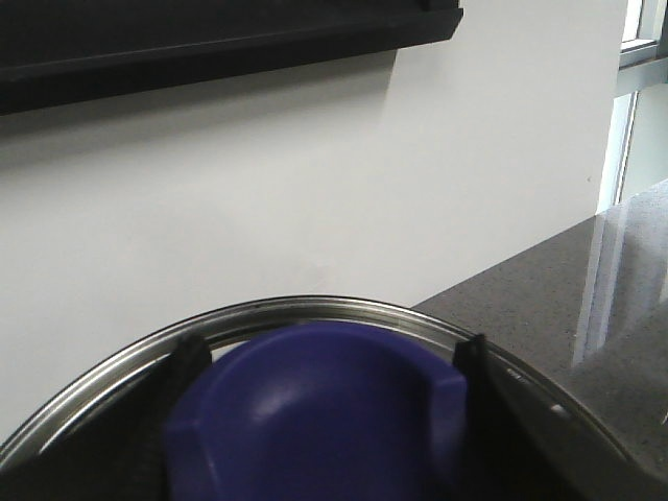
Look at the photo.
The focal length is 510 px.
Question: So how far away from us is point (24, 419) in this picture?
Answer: Approximately 38.9 cm.

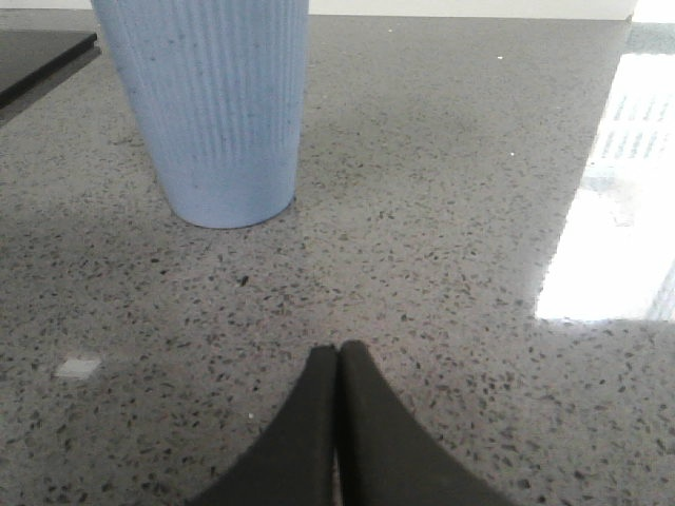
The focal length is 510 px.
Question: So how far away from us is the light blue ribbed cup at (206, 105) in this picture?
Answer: Approximately 17.9 cm.

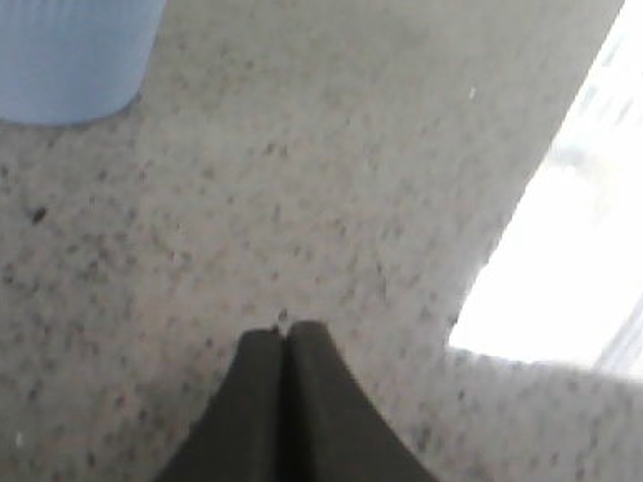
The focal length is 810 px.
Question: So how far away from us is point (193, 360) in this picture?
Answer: Approximately 17.0 cm.

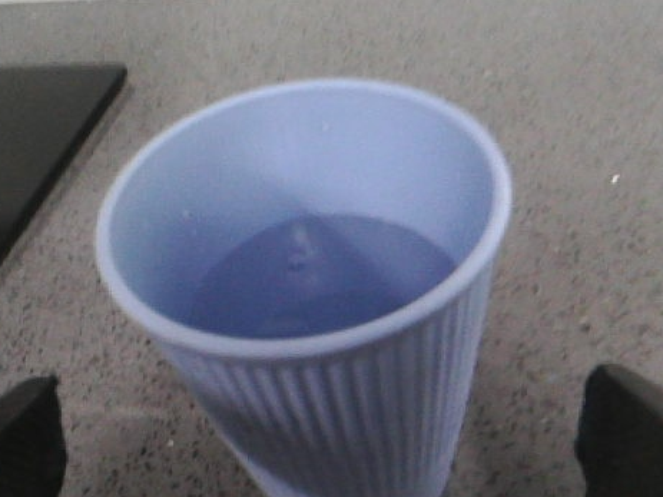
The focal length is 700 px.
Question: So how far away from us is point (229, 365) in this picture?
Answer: Approximately 12.1 cm.

